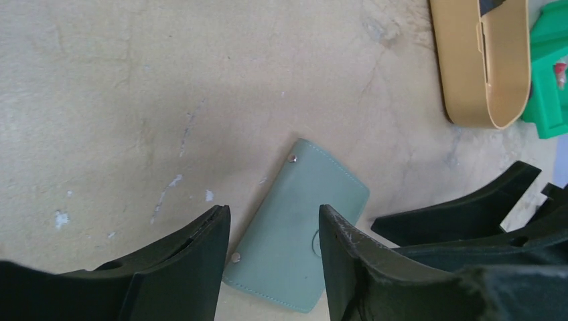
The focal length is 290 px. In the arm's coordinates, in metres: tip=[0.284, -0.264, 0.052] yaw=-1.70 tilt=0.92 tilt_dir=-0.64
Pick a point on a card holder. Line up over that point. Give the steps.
Card holder: at (274, 270)
Going straight down, the gripper lands at: (239, 198)
Error right in the picture ≈ 0.018 m
Error up in the picture ≈ -0.047 m
Picture right, in the arm's axes = (cos(yaw), sin(yaw)) = (cos(-1.70), sin(-1.70)) = (-0.129, -0.992)
Picture up, in the arm's axes = (-sin(yaw), cos(yaw)) = (0.992, -0.129)
Move = error right × picture right + error up × picture up = 0.018 × (-0.129, -0.992) + (-0.047) × (0.992, -0.129) = (-0.049, -0.012) m
Goal = tip + move = (0.284, -0.264) + (-0.049, -0.012) = (0.235, -0.276) m
Distance to move = √((-0.049)² + (-0.012)²) = 0.050 m
Lined up before the move (within 0.02 m)? 0.050 ≥ 0.02, so no
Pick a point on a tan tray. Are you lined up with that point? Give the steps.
Tan tray: at (470, 83)
Going straight down, the gripper lands at: (239, 198)
Error right in the picture ≈ 0.210 m
Error up in the picture ≈ 0.091 m
Picture right, in the arm's axes = (cos(yaw), sin(yaw)) = (cos(-1.70), sin(-1.70)) = (-0.129, -0.992)
Picture up, in the arm's axes = (-sin(yaw), cos(yaw)) = (0.992, -0.129)
Move = error right × picture right + error up × picture up = 0.210 × (-0.129, -0.992) + 0.091 × (0.992, -0.129) = (0.063, -0.220) m
Goal = tip + move = (0.284, -0.264) + (0.063, -0.220) = (0.347, -0.484) m
Distance to move = √(0.063² + (-0.220)²) = 0.229 m
Lined up (within 0.02 m)? 0.229 ≥ 0.02, so no
